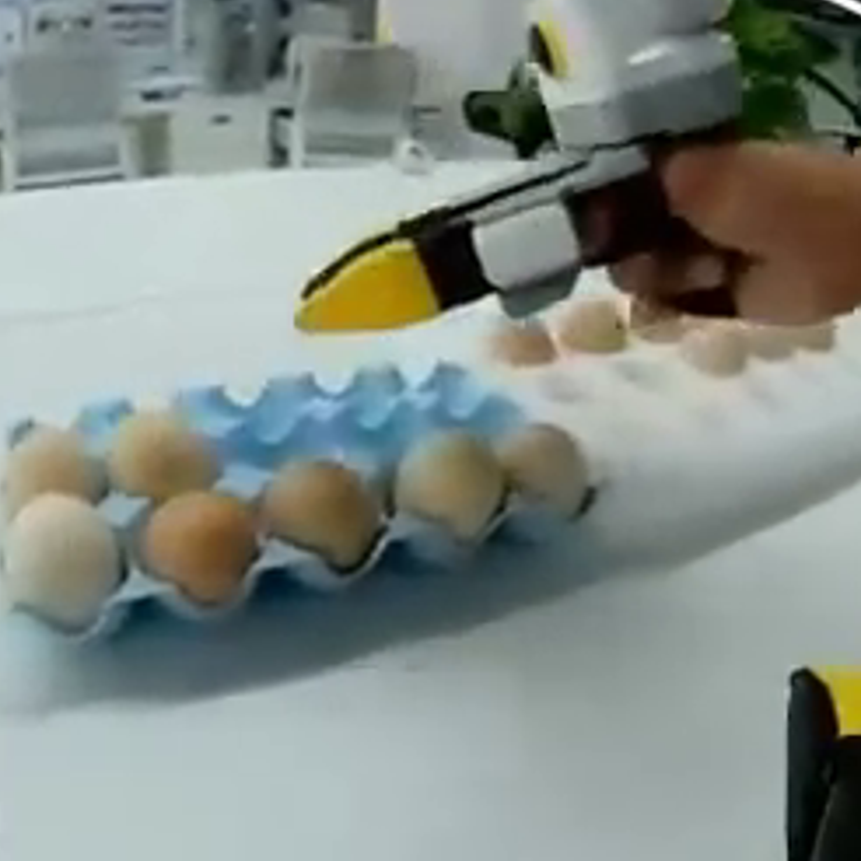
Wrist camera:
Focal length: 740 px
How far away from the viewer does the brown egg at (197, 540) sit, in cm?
22.9
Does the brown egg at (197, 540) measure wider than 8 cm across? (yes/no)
no
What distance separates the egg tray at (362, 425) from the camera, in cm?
34.4
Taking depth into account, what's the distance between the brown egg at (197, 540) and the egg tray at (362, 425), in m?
0.128
